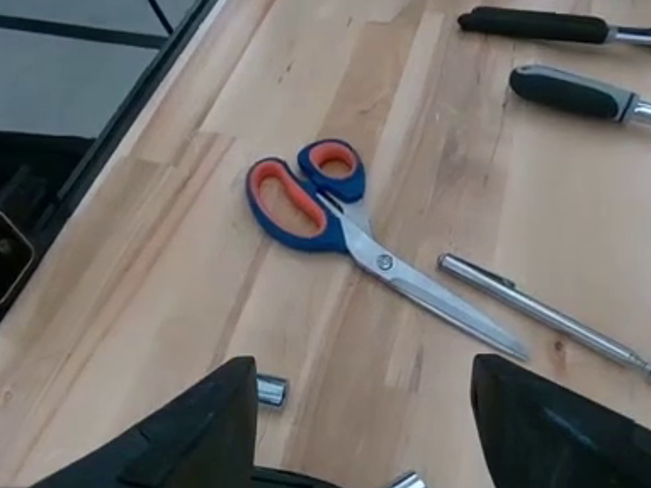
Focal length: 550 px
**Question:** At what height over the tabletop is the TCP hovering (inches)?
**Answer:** roughly 6.6 inches

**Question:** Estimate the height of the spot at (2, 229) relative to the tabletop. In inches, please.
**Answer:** roughly 1.6 inches

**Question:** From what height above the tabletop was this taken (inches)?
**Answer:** roughly 10.6 inches

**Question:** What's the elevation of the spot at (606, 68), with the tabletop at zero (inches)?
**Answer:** roughly 0.0 inches

